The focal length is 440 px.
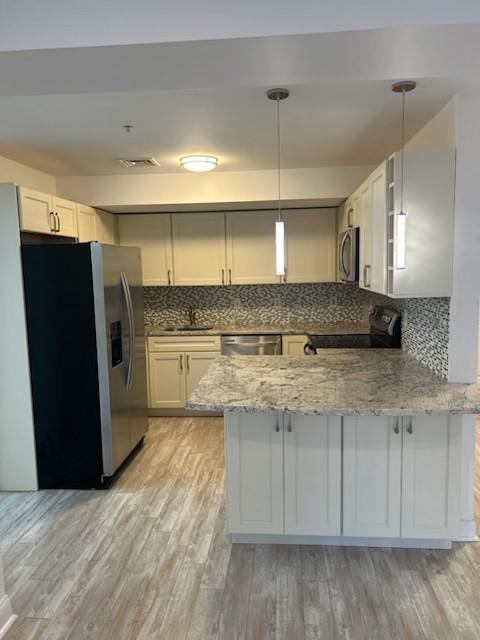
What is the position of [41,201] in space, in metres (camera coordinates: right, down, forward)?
(-1.45, -0.87, 3.21)

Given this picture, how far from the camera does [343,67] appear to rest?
5.27 ft

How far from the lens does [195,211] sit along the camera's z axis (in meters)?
4.65

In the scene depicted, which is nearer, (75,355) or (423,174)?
(423,174)

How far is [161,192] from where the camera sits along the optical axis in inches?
162

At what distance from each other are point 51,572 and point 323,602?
139cm

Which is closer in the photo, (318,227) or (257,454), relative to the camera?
(257,454)

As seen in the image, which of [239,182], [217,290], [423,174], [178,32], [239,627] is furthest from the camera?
[217,290]

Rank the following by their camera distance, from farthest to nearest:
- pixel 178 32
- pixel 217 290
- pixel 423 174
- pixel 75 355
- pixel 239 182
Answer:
pixel 217 290 > pixel 239 182 > pixel 75 355 > pixel 423 174 > pixel 178 32

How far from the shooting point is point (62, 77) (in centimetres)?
167

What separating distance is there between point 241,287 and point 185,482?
97.3 inches

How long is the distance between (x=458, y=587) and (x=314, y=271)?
124 inches

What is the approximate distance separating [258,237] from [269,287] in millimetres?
656

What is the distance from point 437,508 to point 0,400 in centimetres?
288

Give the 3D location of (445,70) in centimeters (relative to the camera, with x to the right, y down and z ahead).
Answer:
(77, -94, 165)

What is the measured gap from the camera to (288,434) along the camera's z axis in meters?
2.33

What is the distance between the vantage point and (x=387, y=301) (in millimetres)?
3914

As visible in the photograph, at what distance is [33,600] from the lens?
6.86 ft

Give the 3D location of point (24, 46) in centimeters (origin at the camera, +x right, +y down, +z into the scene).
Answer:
(-71, -90, 145)

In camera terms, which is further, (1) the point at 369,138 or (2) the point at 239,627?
(1) the point at 369,138

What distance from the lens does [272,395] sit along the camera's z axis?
2209 millimetres

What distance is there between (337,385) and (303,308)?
2705 mm

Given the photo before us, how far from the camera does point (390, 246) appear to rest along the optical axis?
8.29 feet
